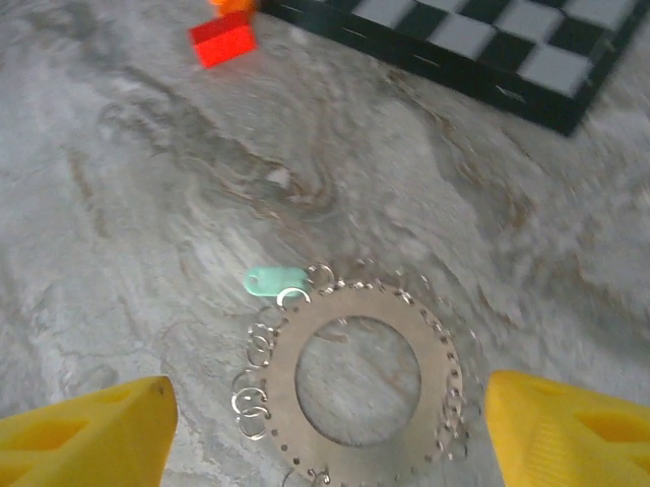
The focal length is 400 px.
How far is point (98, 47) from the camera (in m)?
0.462
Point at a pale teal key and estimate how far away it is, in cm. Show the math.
Location: (262, 281)
Edges: (244, 282), (307, 282)
Apparent span = 307 - 244 = 63 px
Physical span ~ 4.7 cm
Depth = focal length * physical span / apparent span = 400 * 4.7 / 63 = 29.8 cm
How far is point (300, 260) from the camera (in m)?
0.316
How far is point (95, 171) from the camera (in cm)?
38.4
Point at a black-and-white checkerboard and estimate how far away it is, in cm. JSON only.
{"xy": [535, 58], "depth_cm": 31.3}
